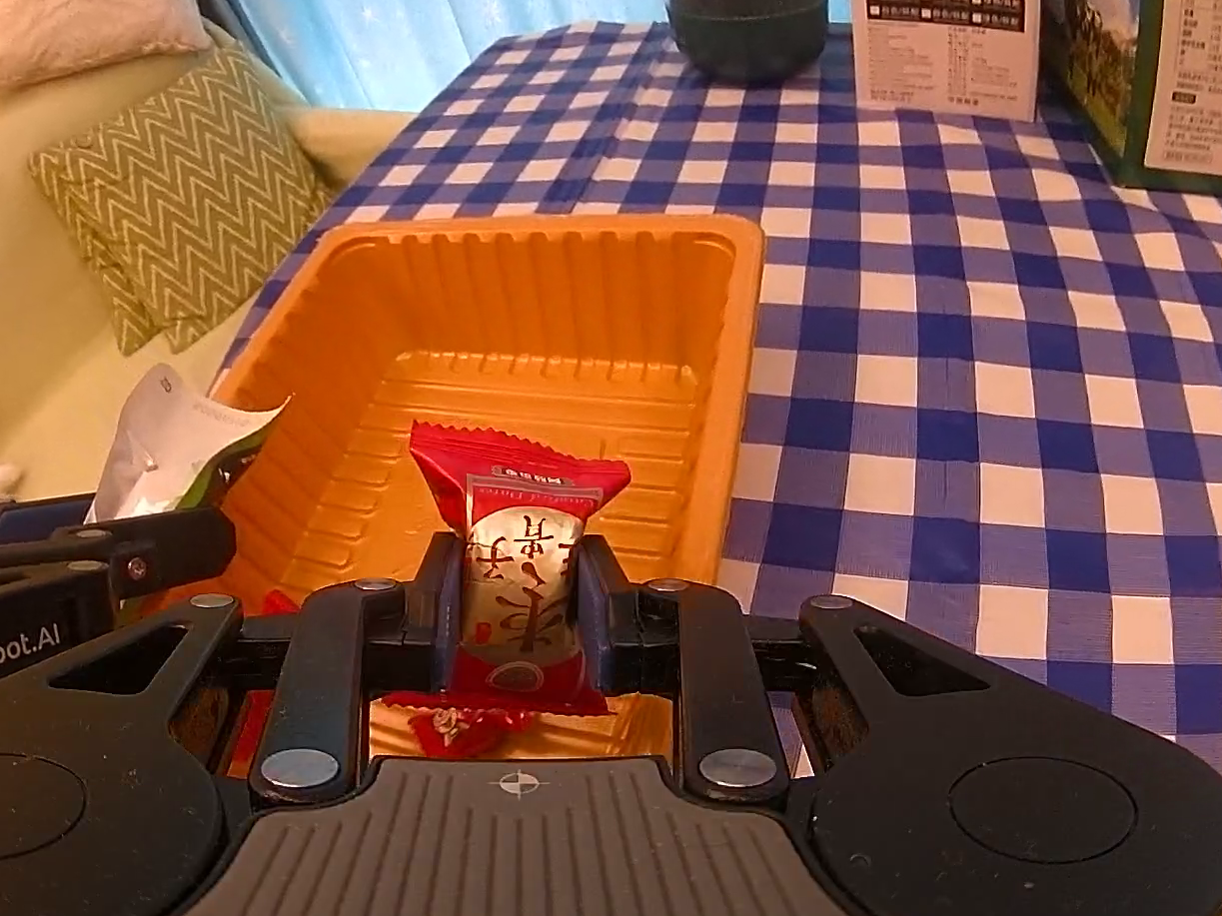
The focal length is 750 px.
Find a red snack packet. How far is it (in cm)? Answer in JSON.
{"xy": [517, 500], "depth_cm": 13.7}
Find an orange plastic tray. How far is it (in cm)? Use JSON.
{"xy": [595, 338], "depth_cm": 34.6}
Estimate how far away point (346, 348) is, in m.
0.362
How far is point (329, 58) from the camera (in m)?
1.273
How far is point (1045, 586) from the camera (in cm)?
21.3
